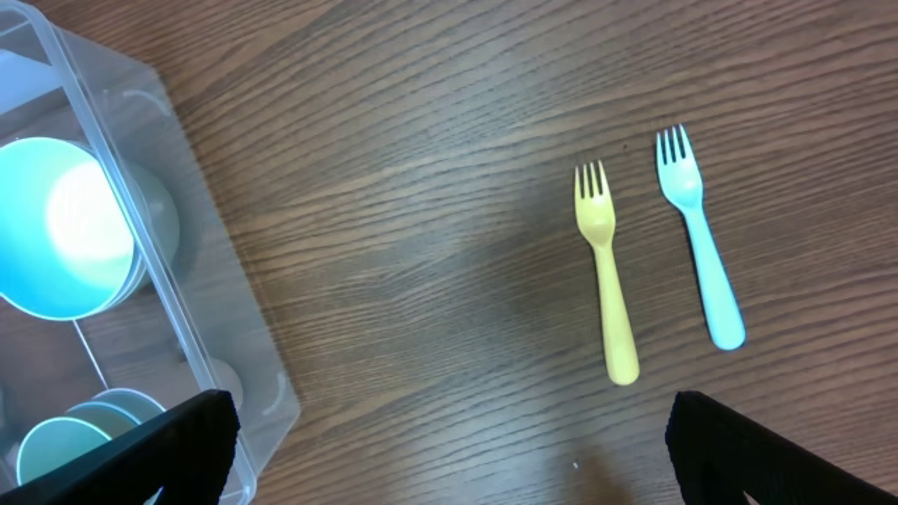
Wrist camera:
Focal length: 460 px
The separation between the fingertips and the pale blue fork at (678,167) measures 27.0 cm.
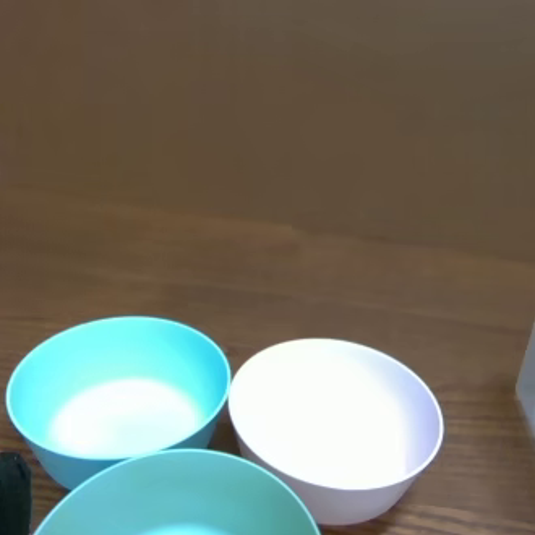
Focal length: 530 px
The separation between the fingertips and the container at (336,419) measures 25.3 cm.
